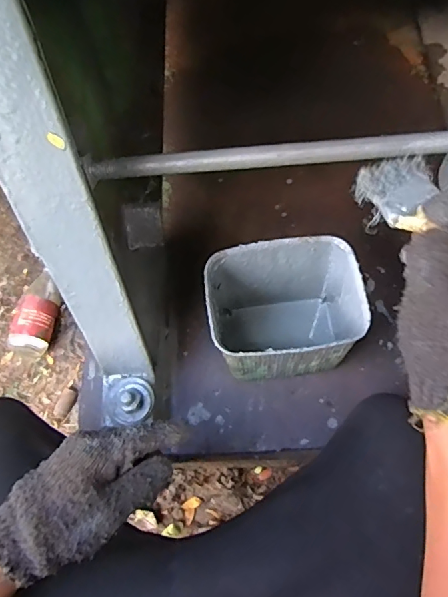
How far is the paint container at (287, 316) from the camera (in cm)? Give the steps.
Opposite edges: (206, 307), (370, 308)
Physical size ≈ 19.2 cm
Apparent size = √((370 - 206)² + (308 - 307)²) = 164 px
Focal length ≈ 480 px
Distance = focal length × physical size / apparent size = 480 × 19.2 / 164 = 56.2 cm
